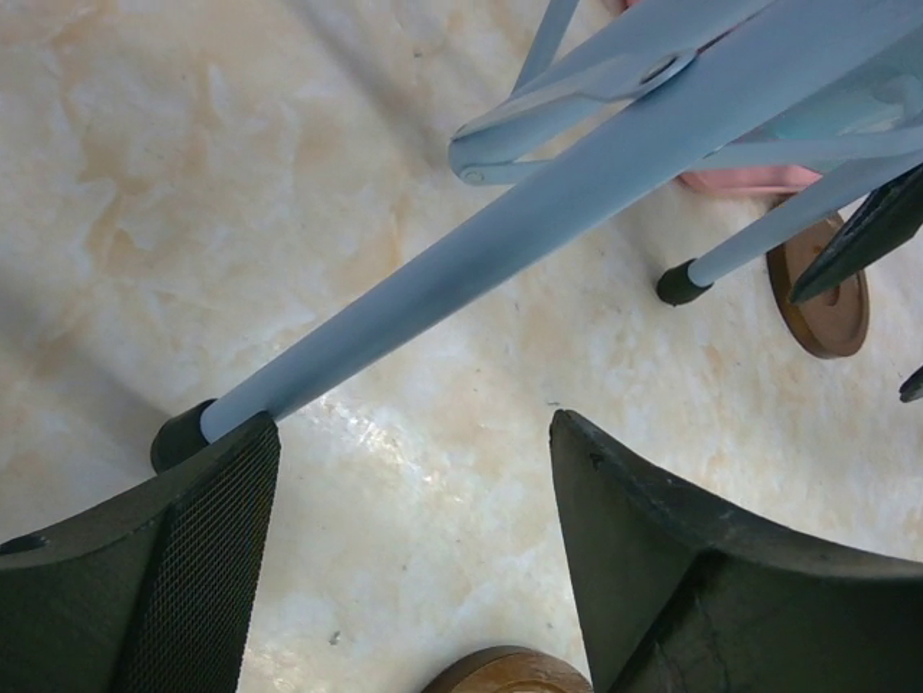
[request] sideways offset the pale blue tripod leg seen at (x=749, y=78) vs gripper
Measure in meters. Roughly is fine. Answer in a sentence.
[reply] Relative to the jaws, the side-to-side position of the pale blue tripod leg seen at (x=749, y=78) is 0.05 meters to the right.
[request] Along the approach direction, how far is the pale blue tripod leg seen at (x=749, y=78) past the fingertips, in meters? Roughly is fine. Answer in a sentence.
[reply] Moving straight along its axis, the tool tip reaches the level of the pale blue tripod leg seen at (x=749, y=78) after 0.01 meters.
